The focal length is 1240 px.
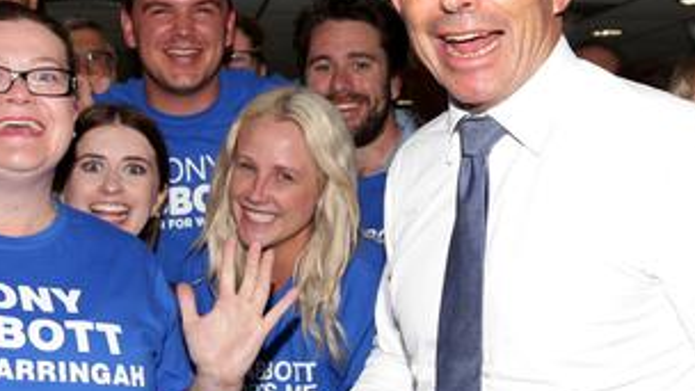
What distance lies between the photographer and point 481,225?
1.57 metres

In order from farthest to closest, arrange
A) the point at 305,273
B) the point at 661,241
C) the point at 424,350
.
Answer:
the point at 305,273
the point at 424,350
the point at 661,241

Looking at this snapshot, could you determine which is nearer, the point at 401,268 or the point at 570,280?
the point at 570,280

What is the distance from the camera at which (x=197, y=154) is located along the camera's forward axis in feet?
10.2

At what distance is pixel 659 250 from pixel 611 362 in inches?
5.6

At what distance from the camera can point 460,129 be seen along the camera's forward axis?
5.47ft

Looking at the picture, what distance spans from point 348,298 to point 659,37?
8756 mm

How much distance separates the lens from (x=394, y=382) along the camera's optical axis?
1.83 metres

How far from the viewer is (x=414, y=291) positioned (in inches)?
68.0

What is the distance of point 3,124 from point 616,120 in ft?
2.95

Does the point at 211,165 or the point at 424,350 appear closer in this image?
the point at 424,350

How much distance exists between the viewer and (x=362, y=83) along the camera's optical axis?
345 cm

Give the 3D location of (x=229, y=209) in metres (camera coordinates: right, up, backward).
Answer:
(-0.26, -0.03, -2.73)

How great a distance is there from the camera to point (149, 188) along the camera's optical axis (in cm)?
271

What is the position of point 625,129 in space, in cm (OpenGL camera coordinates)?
(33, 8, -150)

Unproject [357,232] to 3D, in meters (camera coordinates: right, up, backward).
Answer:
(0.02, -0.08, -2.69)

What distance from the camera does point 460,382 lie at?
1.54m

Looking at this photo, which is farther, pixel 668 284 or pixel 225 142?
pixel 225 142

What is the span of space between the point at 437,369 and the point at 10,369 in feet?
1.93

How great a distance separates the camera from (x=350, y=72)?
3.46m

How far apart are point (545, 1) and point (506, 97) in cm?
13

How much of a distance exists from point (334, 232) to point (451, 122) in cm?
89

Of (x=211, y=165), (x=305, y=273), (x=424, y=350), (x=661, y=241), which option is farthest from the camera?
(x=211, y=165)
